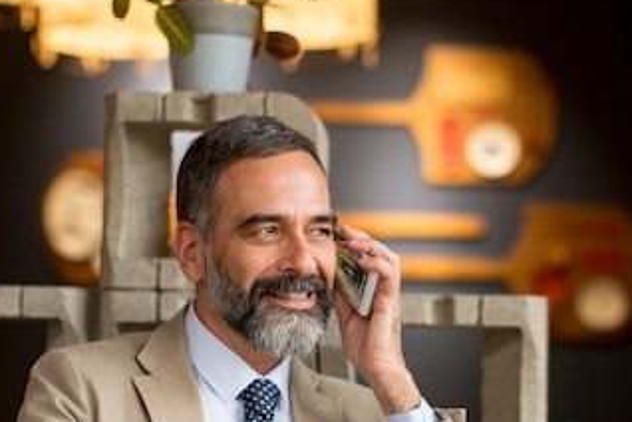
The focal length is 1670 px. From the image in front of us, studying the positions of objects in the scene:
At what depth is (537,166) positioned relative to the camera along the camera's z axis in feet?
27.6

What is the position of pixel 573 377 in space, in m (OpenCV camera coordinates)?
(1.29, 0.83, 8.31)

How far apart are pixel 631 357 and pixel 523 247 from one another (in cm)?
78

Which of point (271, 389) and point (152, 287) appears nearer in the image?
point (271, 389)

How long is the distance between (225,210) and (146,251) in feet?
2.76

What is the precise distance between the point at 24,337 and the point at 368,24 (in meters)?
2.71

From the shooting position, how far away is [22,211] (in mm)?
8572

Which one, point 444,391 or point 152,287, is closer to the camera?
point 152,287

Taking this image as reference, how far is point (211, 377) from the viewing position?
2582 mm

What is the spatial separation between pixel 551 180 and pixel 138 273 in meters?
5.36

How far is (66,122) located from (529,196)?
2.39 m

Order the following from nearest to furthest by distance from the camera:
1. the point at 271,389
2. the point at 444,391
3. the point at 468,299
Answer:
the point at 271,389
the point at 468,299
the point at 444,391

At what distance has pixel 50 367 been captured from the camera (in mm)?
2498

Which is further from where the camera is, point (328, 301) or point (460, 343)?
point (460, 343)

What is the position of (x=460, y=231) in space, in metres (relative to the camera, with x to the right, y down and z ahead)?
(0.72, 0.10, 8.34)

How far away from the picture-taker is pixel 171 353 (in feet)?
8.40

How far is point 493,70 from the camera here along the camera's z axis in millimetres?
8490

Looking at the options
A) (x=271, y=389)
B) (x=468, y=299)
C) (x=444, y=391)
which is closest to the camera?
(x=271, y=389)

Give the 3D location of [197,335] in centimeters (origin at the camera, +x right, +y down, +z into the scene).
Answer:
(-19, 20, 264)

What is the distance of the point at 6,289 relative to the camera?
3.28m

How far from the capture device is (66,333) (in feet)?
10.9

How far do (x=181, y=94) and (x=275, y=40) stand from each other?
0.32 meters

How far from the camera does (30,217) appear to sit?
8.57 metres
